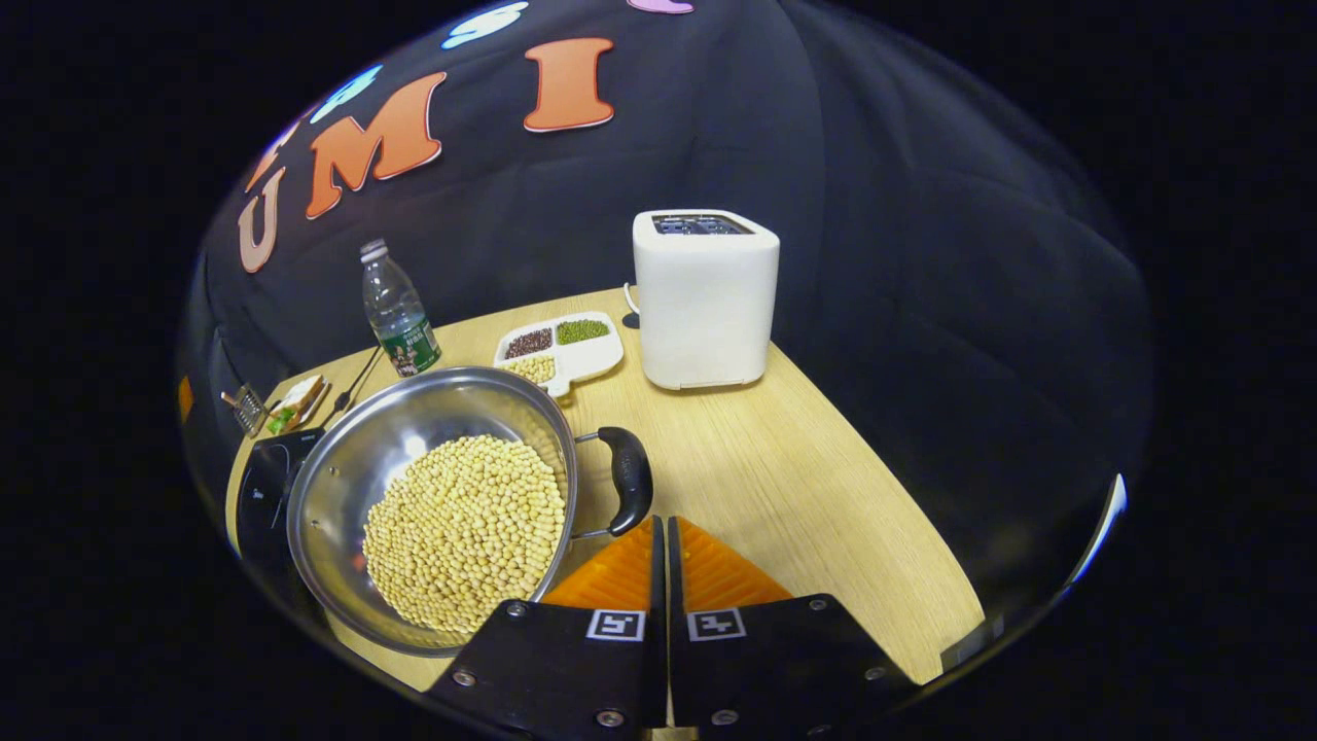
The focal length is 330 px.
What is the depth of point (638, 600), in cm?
7.8
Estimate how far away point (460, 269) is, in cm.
50.1
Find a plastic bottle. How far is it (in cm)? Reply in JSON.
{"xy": [397, 308], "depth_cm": 23.4}
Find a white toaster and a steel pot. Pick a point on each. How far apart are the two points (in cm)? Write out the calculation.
White toaster: pixel (704, 298), depth ~ 24.4 cm
Steel pot: pixel (413, 412), depth ~ 23.6 cm
Offset across the image ~ 27.8 cm
Depth offset = 24.4 - 23.6 = 0.8 cm
Distance = sqrt(offset across the image**2 + depth offset**2) = sqrt(27.8**2 + 0.8**2) = 27.8 cm
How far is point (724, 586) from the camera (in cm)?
8.4
